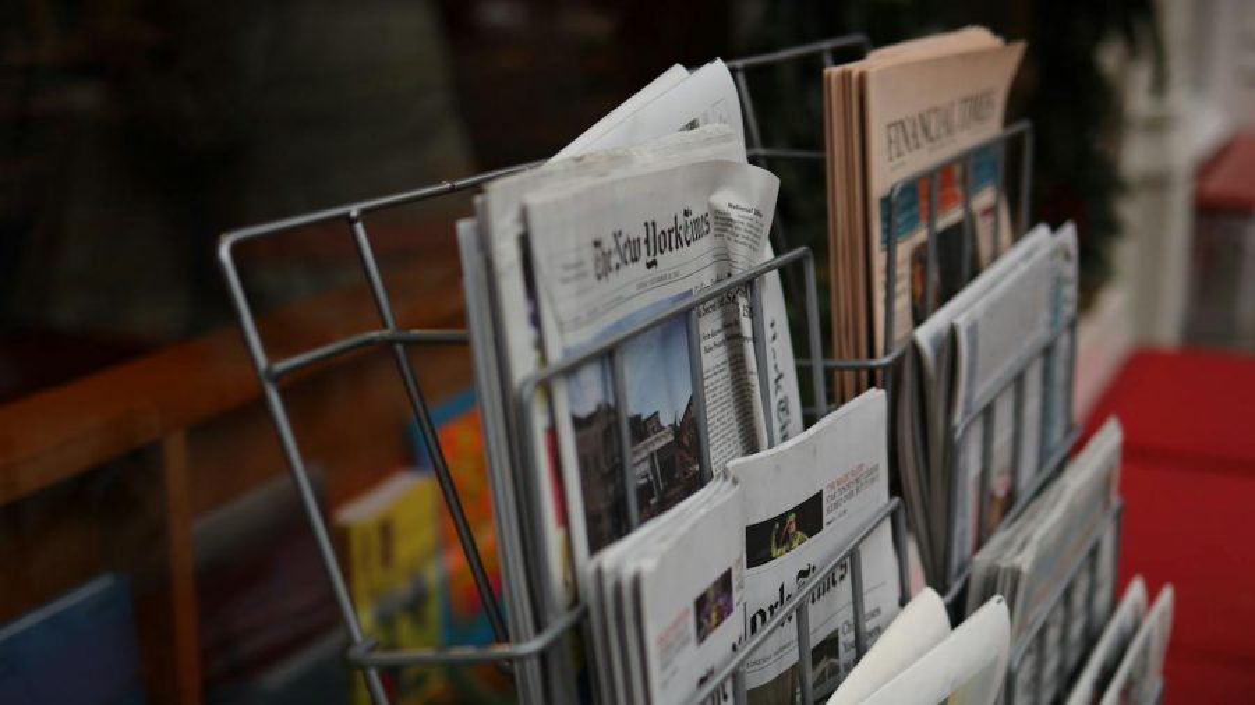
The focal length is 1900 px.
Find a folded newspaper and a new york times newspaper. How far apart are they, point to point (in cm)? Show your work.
Folded newspaper: at (897, 148), depth ≈ 145.9 cm
New york times newspaper: at (629, 286), depth ≈ 115.3 cm
Offset in the image plane ≈ 23.7 cm
Depth offset = 145.9 − 115.3 = 30.6 cm
Distance = √(offset in the image plane² + depth offset²) = √(23.7² + 30.6²) = 38.7 cm
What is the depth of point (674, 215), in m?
1.19
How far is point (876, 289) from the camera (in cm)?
145.2
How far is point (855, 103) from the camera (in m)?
1.40
